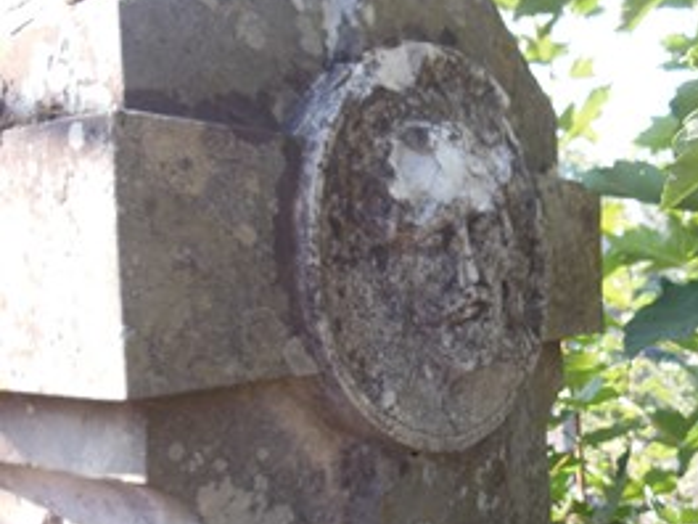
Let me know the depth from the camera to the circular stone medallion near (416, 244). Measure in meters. About 1.119 m.
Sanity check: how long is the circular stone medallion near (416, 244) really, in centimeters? Around 26.0 cm, longest side.
